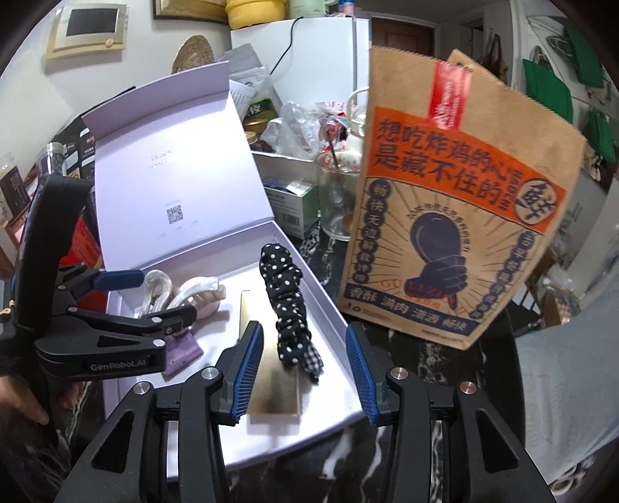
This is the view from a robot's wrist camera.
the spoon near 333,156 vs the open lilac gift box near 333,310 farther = the spoon
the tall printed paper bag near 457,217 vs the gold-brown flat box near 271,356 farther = the gold-brown flat box
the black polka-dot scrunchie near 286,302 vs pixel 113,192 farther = pixel 113,192
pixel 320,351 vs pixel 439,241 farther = pixel 320,351
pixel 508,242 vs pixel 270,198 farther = pixel 270,198
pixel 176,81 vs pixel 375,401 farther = pixel 176,81
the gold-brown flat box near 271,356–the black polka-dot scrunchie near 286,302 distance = 0.044 meters
